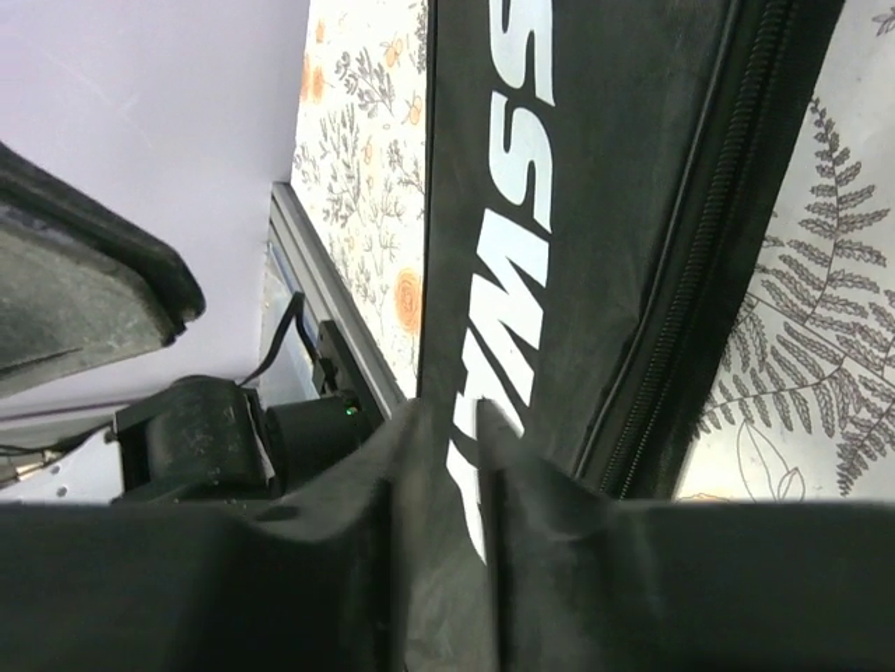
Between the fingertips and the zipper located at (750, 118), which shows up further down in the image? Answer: the fingertips
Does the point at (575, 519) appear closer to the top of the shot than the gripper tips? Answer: no
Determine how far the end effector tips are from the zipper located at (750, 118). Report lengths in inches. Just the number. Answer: 4.2
